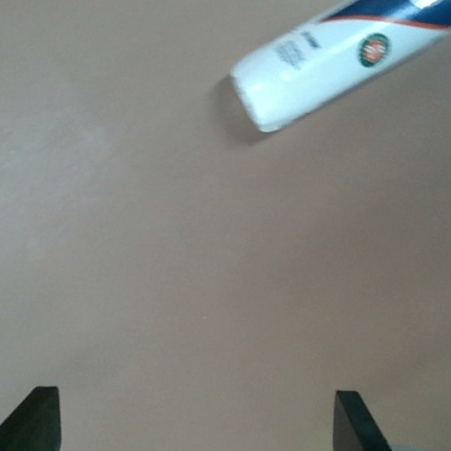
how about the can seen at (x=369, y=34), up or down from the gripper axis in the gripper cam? up
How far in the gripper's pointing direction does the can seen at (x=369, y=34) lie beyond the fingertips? approximately 26.5 cm
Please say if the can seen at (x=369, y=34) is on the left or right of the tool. right
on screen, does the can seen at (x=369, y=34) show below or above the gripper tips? above
